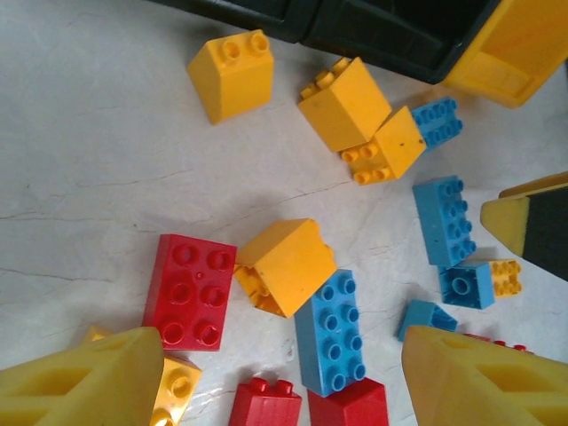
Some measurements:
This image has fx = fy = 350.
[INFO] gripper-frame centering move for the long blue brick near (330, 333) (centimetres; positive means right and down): [+2.8, +7.0]
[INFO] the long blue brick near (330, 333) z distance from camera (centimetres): 19.0
